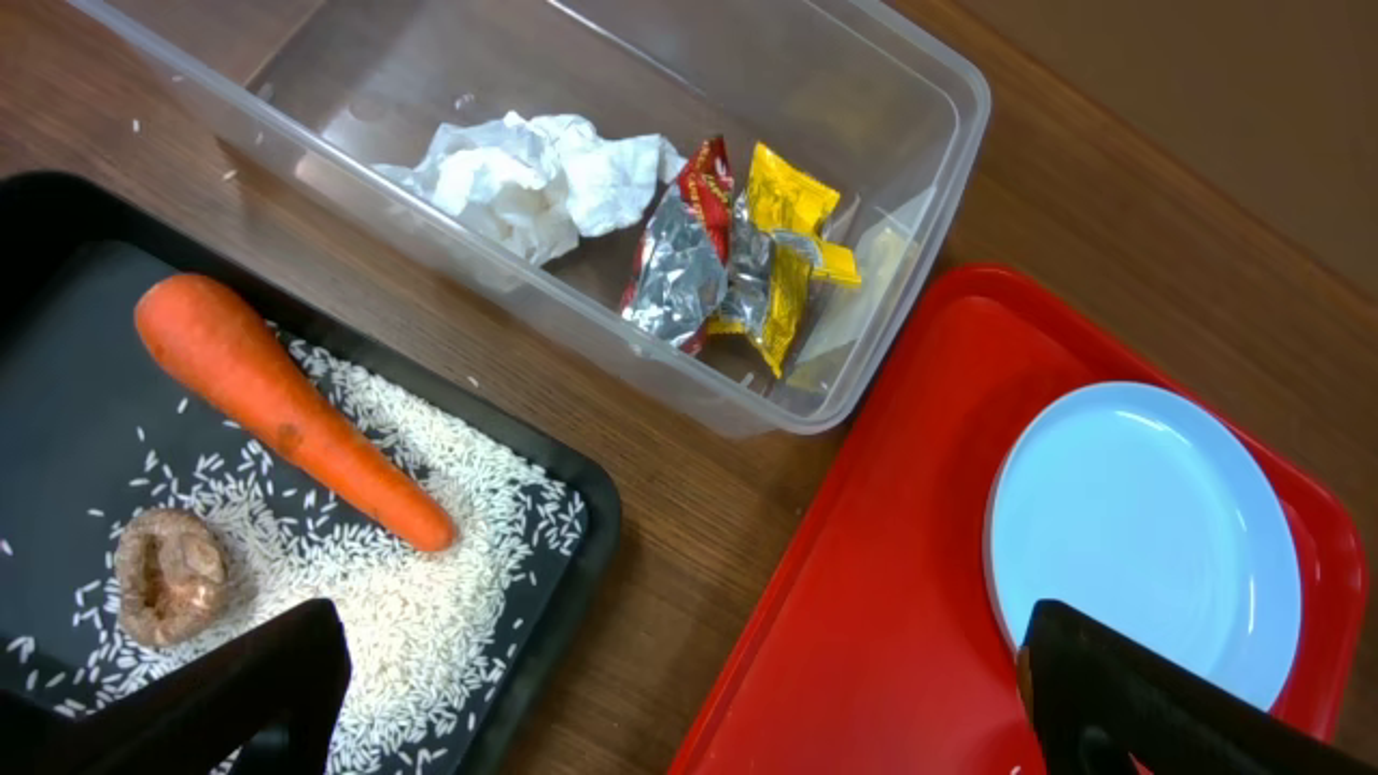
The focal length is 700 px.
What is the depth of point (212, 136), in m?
0.318
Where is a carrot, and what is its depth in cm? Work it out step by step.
Location: (212, 345)
Opposite edges: (155, 286), (417, 548)
Apparent span = sqrt((417 - 155)^2 + (548 - 286)^2) = 371 px
Physical span: about 14.1 cm
Depth = focal length * physical span / apparent span = 700 * 14.1 / 371 = 26.6 cm
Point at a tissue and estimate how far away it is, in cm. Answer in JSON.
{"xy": [543, 184], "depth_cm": 28.8}
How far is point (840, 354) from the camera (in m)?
0.274
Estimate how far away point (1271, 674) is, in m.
0.353
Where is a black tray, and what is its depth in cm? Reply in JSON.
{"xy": [93, 250], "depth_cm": 29.4}
